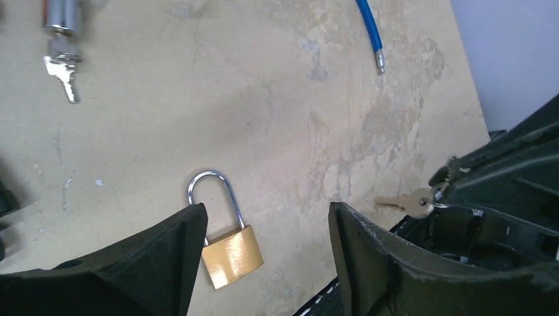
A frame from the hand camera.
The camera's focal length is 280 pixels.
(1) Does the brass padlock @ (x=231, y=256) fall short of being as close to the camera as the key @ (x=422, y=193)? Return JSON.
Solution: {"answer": "yes"}
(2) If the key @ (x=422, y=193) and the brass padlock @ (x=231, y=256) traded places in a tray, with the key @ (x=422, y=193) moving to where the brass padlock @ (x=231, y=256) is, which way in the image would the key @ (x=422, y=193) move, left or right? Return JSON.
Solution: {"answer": "left"}
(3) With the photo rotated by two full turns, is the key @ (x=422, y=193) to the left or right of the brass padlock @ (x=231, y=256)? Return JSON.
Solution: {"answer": "right"}
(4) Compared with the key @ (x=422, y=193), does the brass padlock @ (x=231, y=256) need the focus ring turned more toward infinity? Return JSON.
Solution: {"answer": "yes"}
